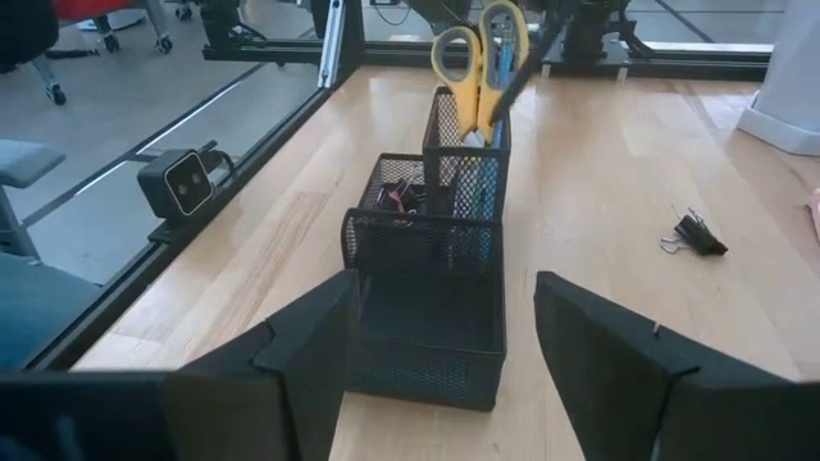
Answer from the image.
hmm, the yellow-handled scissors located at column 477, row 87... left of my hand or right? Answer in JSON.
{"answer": "right"}
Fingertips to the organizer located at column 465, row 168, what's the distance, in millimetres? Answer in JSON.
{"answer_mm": 172}
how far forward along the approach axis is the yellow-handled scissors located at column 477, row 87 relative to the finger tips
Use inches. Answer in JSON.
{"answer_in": 8.6}
